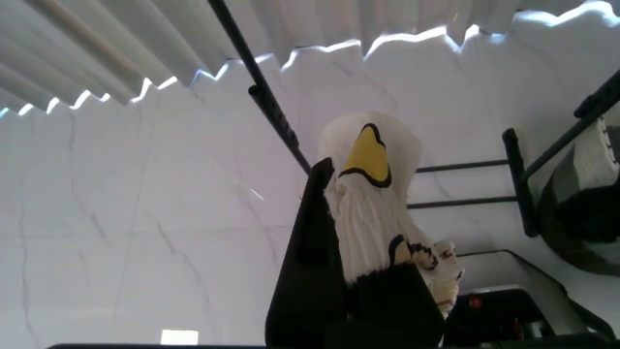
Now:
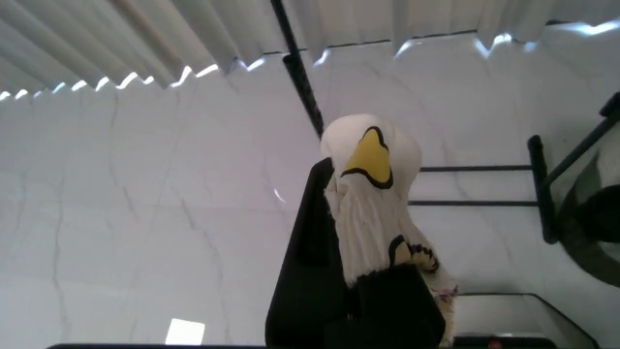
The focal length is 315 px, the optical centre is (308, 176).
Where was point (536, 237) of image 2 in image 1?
[517, 232]
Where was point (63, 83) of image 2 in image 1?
[6, 109]
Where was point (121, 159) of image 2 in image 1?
[85, 185]
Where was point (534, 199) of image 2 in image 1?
[513, 193]
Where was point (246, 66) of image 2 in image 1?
[211, 74]
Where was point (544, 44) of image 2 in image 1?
[513, 35]
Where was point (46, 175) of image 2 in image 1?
[2, 210]
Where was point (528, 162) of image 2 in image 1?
[504, 156]
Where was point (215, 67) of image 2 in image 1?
[175, 79]
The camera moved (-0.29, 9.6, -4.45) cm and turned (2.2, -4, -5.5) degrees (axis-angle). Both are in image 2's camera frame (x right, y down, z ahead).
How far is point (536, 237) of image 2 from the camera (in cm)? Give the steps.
Match in image 1: (517, 232)
Lens distortion: small
Corrected for the turn = (517, 232) rotated by (-2.2, 4, 5.5) degrees = (545, 270)
Parallax in y = 270 - 237 = 33 px
Pixels from centre = 270 - 176 = 94 px
Depth = (focal length * move down - pixels from centre * move ahead) / parallax = (315 * 9.6 - 94 * (-4.45)) / 33 = (3024 - (-418.3)) / 33 = 3442.3 / 33 = 104.3 cm
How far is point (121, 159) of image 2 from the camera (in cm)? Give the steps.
Match in image 1: (85, 185)
Lens distortion: small
Corrected for the turn = (85, 185) rotated by (-2.2, 4, 5.5) degrees = (116, 177)
Parallax in y = 177 - 159 = 18 px
Pixels from centre = 177 - 176 = 1 px
Depth = (focal length * move down - pixels from centre * move ahead) / parallax = (315 * 9.6 - 1 * (-4.45)) / 18 = (3024 - (-4.45)) / 18 = 3028.45 / 18 = 168.2 cm
